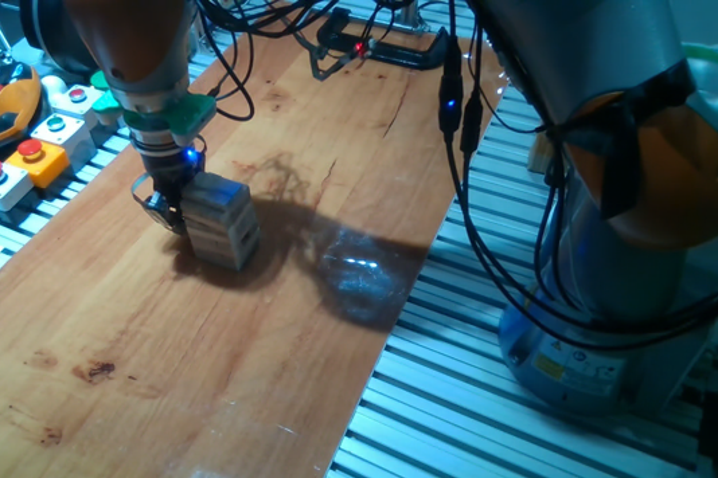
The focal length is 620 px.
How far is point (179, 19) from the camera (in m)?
0.70
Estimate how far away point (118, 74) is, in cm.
72.6
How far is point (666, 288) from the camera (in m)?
0.65
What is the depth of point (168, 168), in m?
0.86
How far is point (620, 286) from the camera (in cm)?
65.7
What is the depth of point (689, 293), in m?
0.67
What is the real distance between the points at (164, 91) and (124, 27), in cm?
10.4
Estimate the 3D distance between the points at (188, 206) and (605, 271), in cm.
61.3
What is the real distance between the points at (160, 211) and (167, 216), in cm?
2.2
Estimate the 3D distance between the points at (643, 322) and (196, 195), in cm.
63.8
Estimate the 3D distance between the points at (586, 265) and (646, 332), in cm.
9.6
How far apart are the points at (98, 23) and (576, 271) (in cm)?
58.5
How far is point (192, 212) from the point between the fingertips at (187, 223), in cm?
2.0
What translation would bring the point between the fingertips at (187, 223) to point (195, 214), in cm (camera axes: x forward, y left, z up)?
0.3, -1.2, 1.5
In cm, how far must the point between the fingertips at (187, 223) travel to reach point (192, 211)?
2.1
